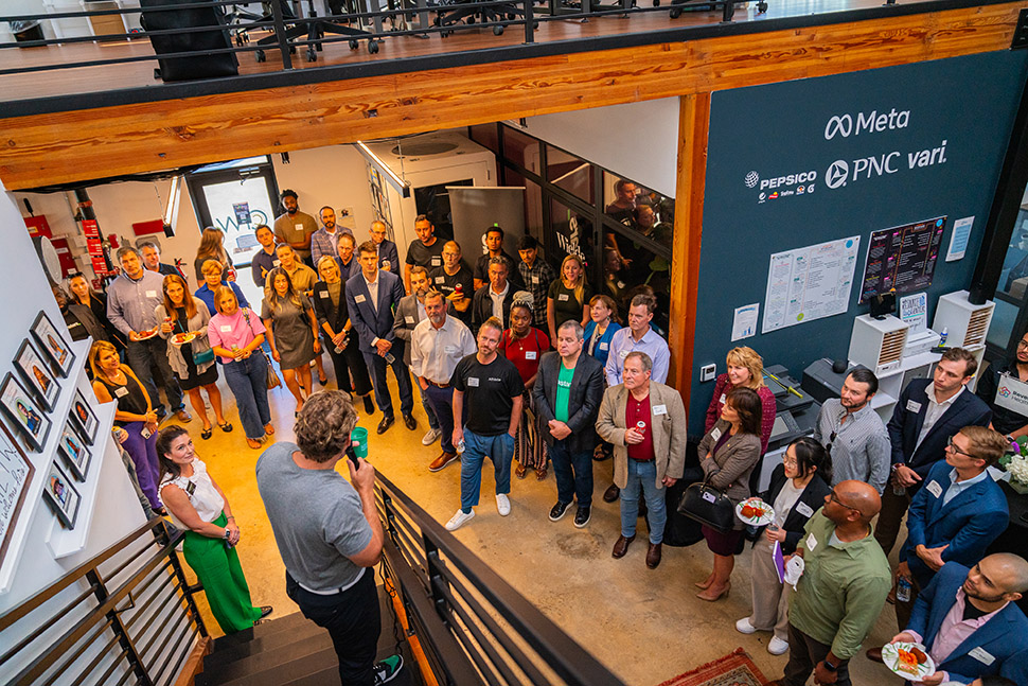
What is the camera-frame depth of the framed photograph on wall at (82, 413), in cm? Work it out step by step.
Opposite edges: (78, 389), (90, 445)
Actual size parallel to the image plane ≈ 31.6 cm
Size in the image = sqrt((90 - 78)^2 + (445 - 389)^2) = 57 px
Focal length ≈ 670 px
Distance = focal length * actual size / size in the image = 670 * 31.6 / 57 = 371.4 cm
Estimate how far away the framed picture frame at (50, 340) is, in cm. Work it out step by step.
Opposite edges: (36, 317), (70, 370)
Actual size parallel to the image plane ≈ 33.0 cm
Size in the image = sqrt((70 - 36)^2 + (370 - 317)^2) = 63 px
Distance = focal length * actual size / size in the image = 670 * 33.0 / 63 = 351.0 cm
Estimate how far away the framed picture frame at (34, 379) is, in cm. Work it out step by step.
Opposite edges: (19, 347), (56, 403)
Actual size parallel to the image plane ≈ 31.0 cm
Size in the image = sqrt((56 - 19)^2 + (403 - 347)^2) = 67 px
Distance = focal length * actual size / size in the image = 670 * 31.0 / 67 = 310.0 cm
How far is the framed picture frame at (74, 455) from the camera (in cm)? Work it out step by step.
Opposite edges: (66, 422), (82, 482)
Actual size parallel to the image plane ≈ 30.6 cm
Size in the image = sqrt((82 - 66)^2 + (482 - 422)^2) = 62 px
Distance = focal length * actual size / size in the image = 670 * 30.6 / 62 = 330.7 cm
